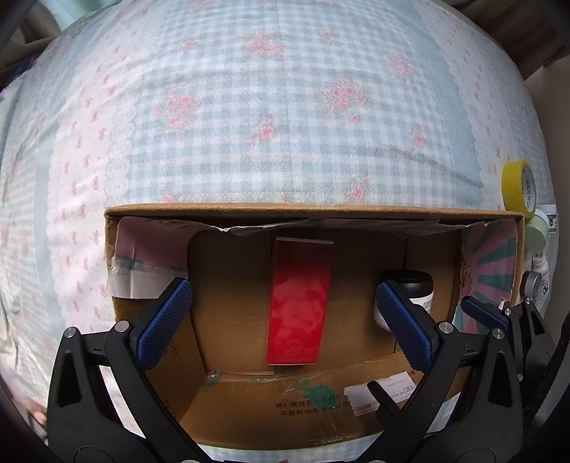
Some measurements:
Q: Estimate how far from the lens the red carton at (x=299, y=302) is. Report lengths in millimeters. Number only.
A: 137
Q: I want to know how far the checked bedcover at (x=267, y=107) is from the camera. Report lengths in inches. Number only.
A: 7.0
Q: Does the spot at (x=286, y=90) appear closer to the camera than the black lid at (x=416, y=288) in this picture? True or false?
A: false
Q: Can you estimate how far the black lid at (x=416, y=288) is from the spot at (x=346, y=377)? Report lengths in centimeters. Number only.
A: 10.5
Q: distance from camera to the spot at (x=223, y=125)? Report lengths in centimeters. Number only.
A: 17.3
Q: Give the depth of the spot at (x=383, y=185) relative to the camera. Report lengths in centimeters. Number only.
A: 18.2
